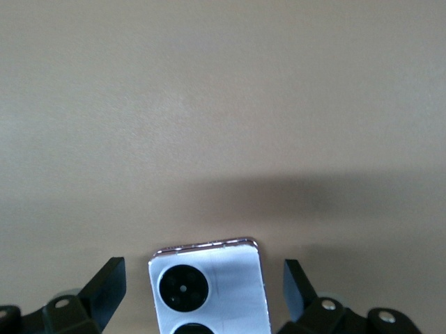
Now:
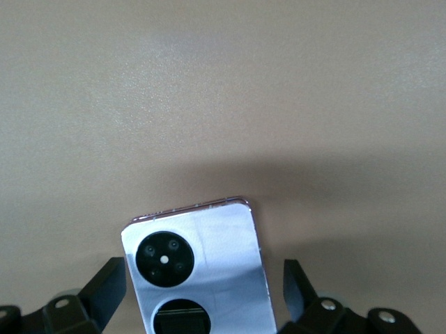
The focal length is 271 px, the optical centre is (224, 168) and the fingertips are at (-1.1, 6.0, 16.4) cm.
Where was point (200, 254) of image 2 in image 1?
[213, 286]
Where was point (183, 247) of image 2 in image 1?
[199, 279]
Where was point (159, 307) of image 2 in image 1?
[176, 328]
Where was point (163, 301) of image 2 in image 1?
[180, 323]
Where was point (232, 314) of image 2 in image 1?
out of view
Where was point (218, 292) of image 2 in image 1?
[226, 319]
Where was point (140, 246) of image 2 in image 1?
[163, 276]
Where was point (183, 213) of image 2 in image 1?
[201, 251]
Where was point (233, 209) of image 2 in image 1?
[243, 250]
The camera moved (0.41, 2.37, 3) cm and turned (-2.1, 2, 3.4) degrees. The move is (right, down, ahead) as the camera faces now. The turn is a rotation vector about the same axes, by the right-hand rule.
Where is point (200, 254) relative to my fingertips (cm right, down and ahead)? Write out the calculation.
Same point in image 1: (213, 286)
Lens distortion: small
Corrected for the turn = (213, 286) rotated by (2.1, -2, -3.4) degrees = (210, 275)
Parallax in y = 275 - 254 = 21 px
Pixels from centre = 275 - 168 = 107 px
Depth = (focal length * move down - pixels from centre * move ahead) / parallax = (271 * 2.37 - 107 * 3) / 21 = (642.27 - 321) / 21 = 321.27 / 21 = 15.3 cm
Right of the camera = (x - centre x) * depth / focal length = (200 - 224) * 15.3 / 271 = -1.4 cm
Down from the camera = (y - centre y) * depth / focal length = (254 - 168) * 15.3 / 271 = 4.9 cm
Offset = (right, down, depth) - fingertips = (-1.4, 4.9, 15.3) - (-1.1, 6.0, 16.4) = (-0.3, -1.1, -1.1) cm
If I closed now, would that point be between the fingertips? maybe
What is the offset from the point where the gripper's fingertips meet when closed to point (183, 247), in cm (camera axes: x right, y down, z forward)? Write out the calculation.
Same point in image 1: (199, 279)
Lens distortion: small
Corrected for the turn = (199, 279) rotated by (2.1, -2, -3.4) degrees = (196, 269)
Parallax in y = 269 - 247 = 22 px
Pixels from centre = 269 - 168 = 101 px
Depth = (focal length * move down - pixels from centre * move ahead) / parallax = (271 * 2.37 - 101 * 3) / 22 = (642.27 - 303) / 22 = 339.27 / 22 = 15.4 cm
Right of the camera = (x - centre x) * depth / focal length = (183 - 224) * 15.4 / 271 = -2.3 cm
Down from the camera = (y - centre y) * depth / focal length = (247 - 168) * 15.4 / 271 = 4.5 cm
Offset = (right, down, depth) - fingertips = (-2.3, 4.5, 15.4) - (-1.1, 6.0, 16.4) = (-1.2, -1.5, -1.0) cm
If I closed now, would that point be between the fingertips? maybe
